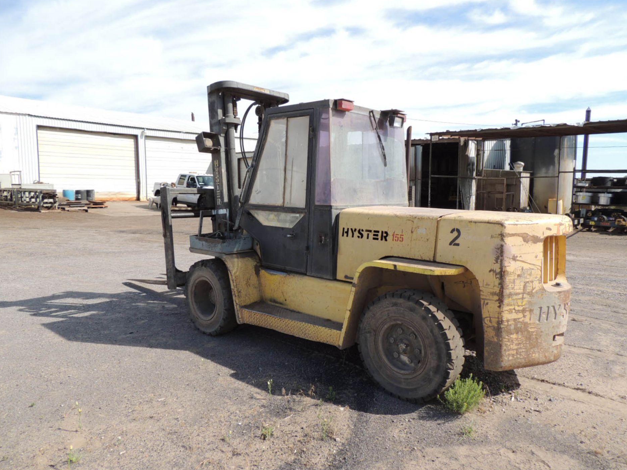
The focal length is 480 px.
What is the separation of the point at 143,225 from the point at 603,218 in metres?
16.7

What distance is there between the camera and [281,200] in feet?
16.2

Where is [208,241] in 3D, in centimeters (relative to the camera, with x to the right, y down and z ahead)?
(-121, 8, 549)

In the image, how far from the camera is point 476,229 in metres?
3.61

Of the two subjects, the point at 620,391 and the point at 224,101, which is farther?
the point at 224,101

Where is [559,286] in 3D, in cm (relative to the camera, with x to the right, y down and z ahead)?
(198, 41, 384)

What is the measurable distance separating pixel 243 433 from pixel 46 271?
24.0 feet

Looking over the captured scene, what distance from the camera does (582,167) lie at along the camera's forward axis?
2139 centimetres

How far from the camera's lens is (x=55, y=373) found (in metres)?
4.41

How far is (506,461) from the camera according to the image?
10.0ft

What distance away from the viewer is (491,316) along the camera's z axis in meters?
3.57

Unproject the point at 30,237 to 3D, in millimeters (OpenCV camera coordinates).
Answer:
(-8350, 83, 14111)

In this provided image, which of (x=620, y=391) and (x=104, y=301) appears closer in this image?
(x=620, y=391)

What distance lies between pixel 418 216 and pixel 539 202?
21112mm

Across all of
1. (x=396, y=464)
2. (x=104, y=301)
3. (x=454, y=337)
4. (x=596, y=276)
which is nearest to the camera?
(x=396, y=464)

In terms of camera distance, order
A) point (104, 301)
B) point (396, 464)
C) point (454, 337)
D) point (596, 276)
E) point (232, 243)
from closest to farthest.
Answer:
point (396, 464) → point (454, 337) → point (232, 243) → point (104, 301) → point (596, 276)

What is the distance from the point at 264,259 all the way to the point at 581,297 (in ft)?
16.6

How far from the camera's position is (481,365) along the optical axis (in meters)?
4.58

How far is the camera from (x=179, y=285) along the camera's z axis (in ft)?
20.0

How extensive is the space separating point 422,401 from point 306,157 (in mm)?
2417

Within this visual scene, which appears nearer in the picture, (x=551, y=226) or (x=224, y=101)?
(x=551, y=226)

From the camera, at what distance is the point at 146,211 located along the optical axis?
993 inches

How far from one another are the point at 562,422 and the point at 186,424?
9.15 ft
